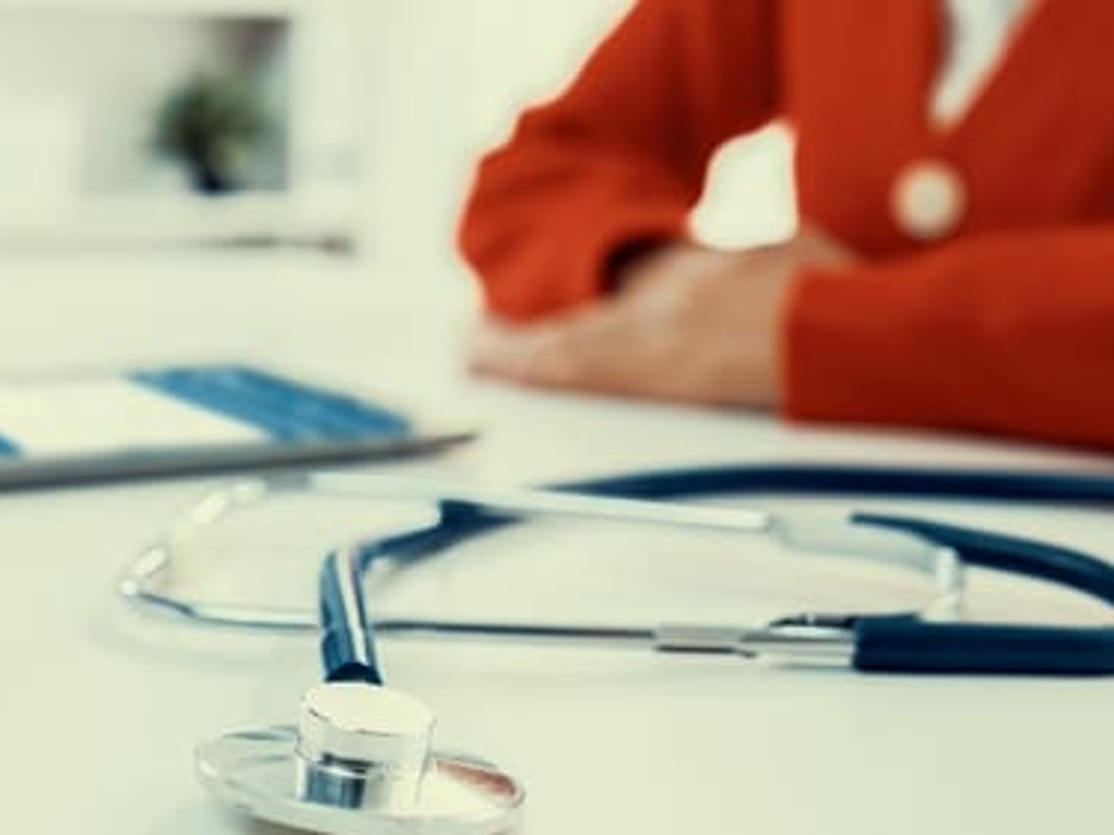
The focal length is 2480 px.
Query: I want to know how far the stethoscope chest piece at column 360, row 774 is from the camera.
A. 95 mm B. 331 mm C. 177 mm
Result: B
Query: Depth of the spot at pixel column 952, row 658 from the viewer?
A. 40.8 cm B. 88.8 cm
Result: A
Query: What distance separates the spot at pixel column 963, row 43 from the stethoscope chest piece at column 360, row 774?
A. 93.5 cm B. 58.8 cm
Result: B
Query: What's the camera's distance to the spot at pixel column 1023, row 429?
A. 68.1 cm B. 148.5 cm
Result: A
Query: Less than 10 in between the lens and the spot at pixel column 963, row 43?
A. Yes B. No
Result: B
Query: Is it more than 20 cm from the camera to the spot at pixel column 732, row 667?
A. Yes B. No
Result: A
